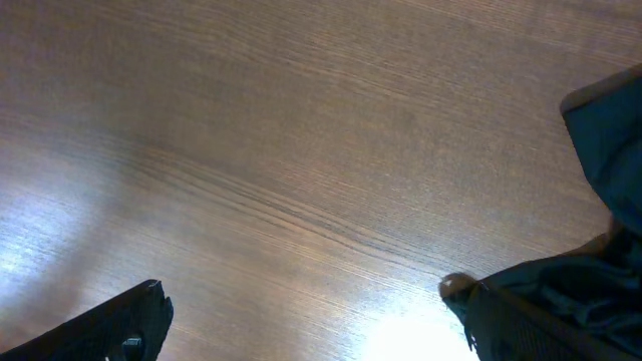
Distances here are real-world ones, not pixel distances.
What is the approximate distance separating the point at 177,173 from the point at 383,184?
24.3 cm

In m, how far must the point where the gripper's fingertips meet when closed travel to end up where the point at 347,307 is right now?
0.313

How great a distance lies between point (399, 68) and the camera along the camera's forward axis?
1.164ft

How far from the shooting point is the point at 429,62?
351 millimetres

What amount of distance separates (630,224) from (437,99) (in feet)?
0.775

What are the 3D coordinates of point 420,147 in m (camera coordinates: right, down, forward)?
(0.114, -0.035, 0.360)

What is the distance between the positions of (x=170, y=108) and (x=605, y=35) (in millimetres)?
478

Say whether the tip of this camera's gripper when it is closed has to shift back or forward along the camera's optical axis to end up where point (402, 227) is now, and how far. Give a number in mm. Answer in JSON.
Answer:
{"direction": "forward", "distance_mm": 274}

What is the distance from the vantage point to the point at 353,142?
0.366 metres

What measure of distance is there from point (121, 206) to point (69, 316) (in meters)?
0.168

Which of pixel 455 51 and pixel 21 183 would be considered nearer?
pixel 455 51

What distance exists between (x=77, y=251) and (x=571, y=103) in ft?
1.976

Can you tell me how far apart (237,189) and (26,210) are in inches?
10.96

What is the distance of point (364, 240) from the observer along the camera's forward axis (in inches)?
14.74

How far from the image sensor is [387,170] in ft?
1.198

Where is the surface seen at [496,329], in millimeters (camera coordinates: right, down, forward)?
(45, 38, 82)

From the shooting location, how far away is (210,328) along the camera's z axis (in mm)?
402

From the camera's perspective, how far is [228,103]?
375 mm

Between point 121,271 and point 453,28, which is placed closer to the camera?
point 453,28

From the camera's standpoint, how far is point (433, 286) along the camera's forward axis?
372mm

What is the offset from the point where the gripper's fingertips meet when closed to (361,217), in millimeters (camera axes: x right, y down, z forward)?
(50, 8, 278)

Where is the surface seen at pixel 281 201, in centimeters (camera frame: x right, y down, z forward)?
(-4.3, 2.5, 37.9)

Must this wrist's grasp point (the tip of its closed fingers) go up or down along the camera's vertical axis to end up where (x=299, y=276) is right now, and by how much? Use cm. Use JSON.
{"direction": "down", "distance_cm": 8.0}

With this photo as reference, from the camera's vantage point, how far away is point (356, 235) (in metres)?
0.375
